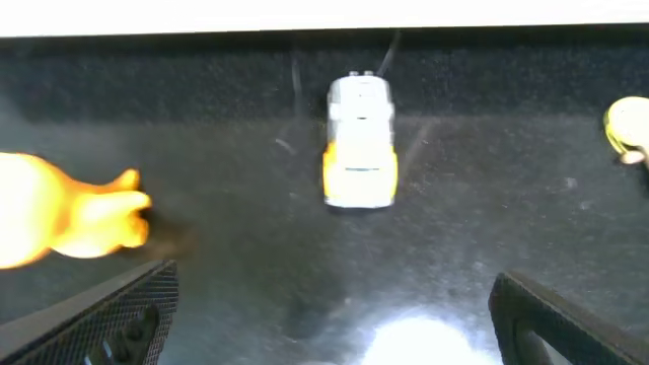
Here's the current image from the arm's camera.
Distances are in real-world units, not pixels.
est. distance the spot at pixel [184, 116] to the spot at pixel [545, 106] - 0.375 m
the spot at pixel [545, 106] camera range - 0.335 m
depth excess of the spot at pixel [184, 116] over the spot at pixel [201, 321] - 0.068 m
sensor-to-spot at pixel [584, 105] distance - 0.334 m
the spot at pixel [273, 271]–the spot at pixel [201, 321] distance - 0.073 m
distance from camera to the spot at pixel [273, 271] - 0.290 m
